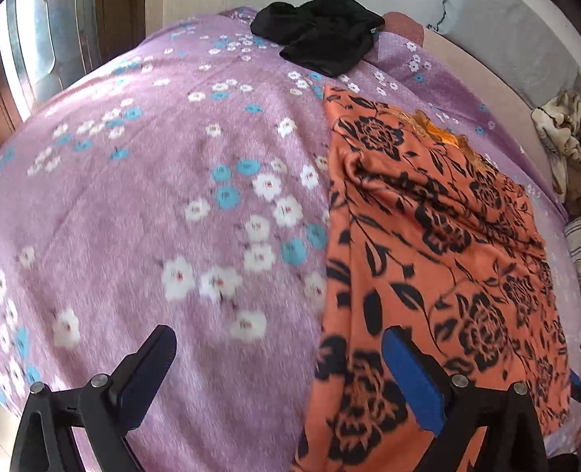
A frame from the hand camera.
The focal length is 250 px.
The camera sees the surface at column 358, row 385 at a depth of 0.117 meters.
The camera's distance to the surface at column 220, row 131 comes out to 0.227 meters.
Taking depth into account, the surface at column 230, row 173 and the surface at column 124, row 180 are 0.089 meters apart.
Subtracting the depth of the surface at column 333, row 308 from that of the surface at column 409, row 273 gives 0.030 meters.
